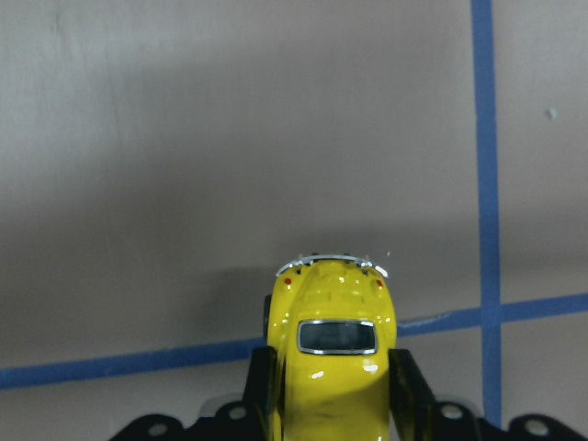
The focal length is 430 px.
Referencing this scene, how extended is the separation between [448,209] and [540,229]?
0.160 ft

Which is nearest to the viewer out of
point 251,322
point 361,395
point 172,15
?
point 361,395

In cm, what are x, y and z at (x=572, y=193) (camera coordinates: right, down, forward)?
(13.4, -1.4, 20.7)

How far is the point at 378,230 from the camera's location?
0.651 ft

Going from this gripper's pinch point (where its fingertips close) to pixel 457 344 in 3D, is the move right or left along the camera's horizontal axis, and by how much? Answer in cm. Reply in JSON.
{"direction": "right", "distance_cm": 6.8}

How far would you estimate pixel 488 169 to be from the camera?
0.656ft

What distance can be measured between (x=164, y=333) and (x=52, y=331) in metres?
0.049

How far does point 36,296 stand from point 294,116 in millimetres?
138

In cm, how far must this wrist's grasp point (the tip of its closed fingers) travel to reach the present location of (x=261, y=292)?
5.3

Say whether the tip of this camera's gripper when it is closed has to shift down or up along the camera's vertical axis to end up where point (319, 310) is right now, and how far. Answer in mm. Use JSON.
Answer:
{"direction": "up", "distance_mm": 28}

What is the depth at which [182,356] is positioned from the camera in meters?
0.198

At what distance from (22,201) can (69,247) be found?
1.06 inches

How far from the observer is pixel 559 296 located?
0.704 ft

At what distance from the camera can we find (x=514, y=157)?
0.658 feet

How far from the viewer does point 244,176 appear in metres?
0.188

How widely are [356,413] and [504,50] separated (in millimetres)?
170

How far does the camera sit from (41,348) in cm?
19.1

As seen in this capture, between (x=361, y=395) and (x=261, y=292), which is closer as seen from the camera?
(x=361, y=395)

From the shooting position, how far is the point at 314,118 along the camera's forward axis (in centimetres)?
18.7

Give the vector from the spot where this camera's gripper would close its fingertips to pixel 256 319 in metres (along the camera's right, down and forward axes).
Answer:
(-0.031, -0.012, 0.039)

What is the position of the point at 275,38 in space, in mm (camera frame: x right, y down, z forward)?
(-9, -78, 181)

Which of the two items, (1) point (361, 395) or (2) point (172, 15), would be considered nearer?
(1) point (361, 395)

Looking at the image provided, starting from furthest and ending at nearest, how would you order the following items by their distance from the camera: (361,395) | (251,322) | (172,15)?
1. (251,322)
2. (172,15)
3. (361,395)

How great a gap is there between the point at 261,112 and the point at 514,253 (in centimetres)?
13.9

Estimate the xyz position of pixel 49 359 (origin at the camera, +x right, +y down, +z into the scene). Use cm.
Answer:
(-11.2, 6.2, 19.2)

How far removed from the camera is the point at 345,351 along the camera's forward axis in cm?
13.5

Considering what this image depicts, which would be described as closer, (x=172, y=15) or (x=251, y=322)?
(x=172, y=15)
